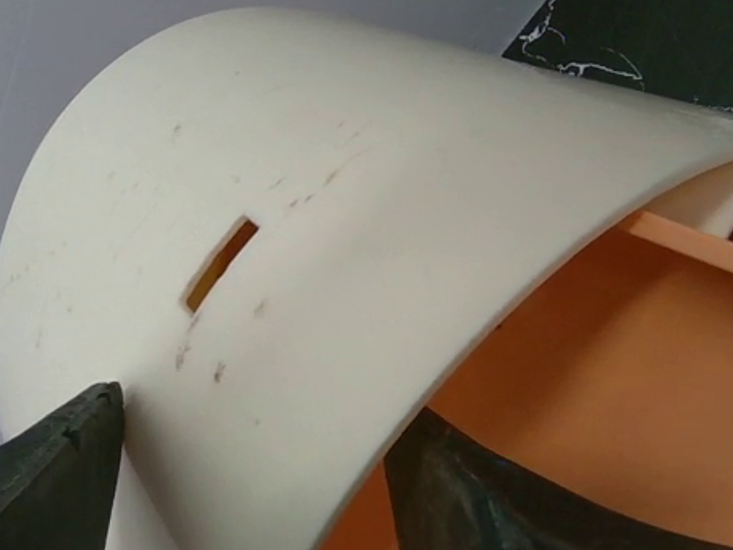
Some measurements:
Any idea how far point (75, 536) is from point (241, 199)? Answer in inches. The distance is about 2.7 in.
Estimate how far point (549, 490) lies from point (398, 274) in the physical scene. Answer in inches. The distance is about 1.5 in.
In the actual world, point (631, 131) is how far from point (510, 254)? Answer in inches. Best guess: 1.4 in.
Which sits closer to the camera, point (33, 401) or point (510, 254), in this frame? It's point (510, 254).
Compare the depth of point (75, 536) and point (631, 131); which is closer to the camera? Point (75, 536), by the look of it.
